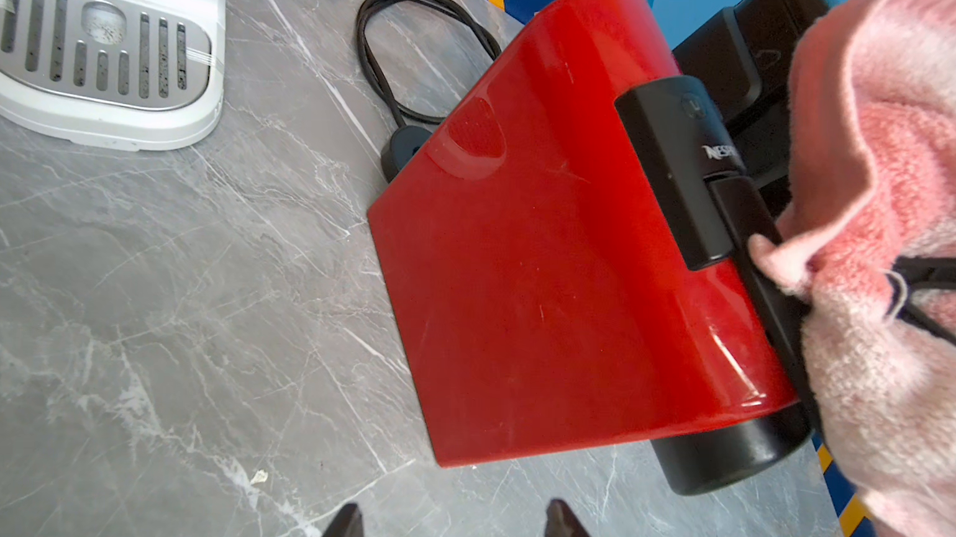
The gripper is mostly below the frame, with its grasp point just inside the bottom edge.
Of the black plug at (410, 136) and the pink towel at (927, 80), the fingertips are closer to the pink towel.
To grasp the red coffee machine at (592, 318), the jaws have to slide right.
The red coffee machine lies at roughly 179mm from the camera.
